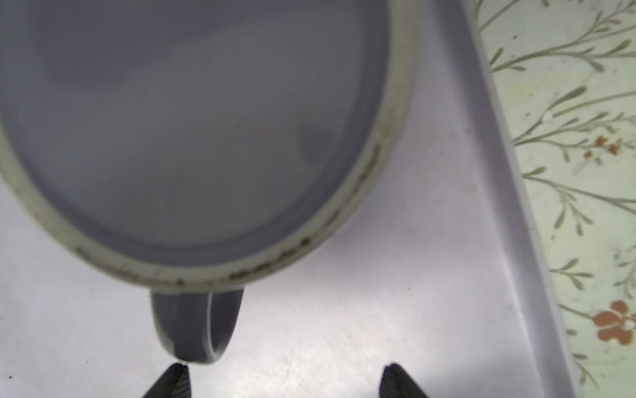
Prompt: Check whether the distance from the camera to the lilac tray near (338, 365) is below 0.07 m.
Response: Nope.

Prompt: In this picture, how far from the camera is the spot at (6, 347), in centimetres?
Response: 14.4 cm.

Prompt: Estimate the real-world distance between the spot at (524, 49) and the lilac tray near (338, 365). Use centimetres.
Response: 14.4 cm.

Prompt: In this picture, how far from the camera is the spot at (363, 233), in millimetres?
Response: 136 mm.

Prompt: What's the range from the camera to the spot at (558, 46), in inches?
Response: 5.1 in.

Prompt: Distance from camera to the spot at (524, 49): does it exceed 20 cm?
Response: Nope.

